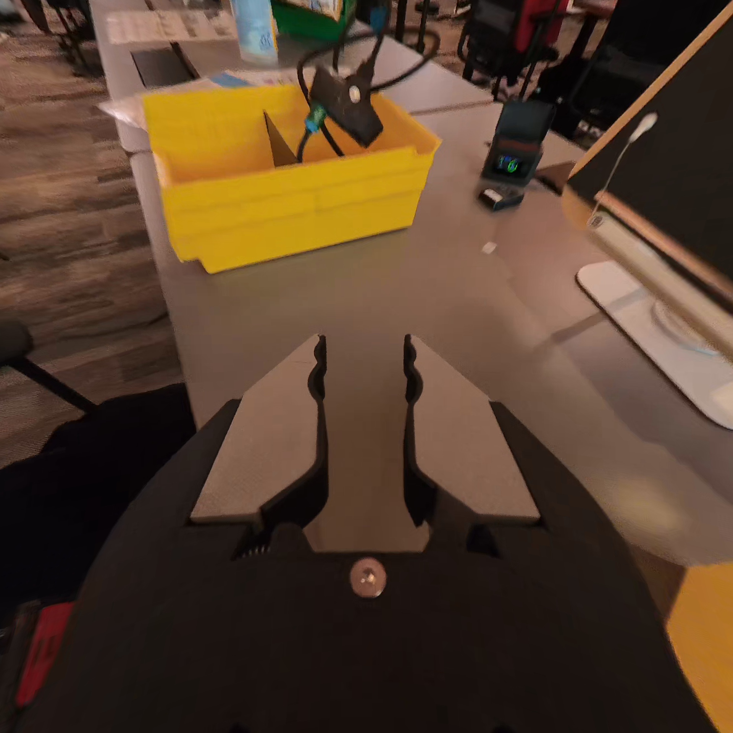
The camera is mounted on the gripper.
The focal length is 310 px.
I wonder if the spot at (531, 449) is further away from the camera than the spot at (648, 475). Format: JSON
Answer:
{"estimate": false}
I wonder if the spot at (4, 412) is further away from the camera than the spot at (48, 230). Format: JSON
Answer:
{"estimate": false}
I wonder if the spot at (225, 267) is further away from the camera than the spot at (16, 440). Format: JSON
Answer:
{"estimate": false}
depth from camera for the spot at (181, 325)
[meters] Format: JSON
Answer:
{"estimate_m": 0.308}
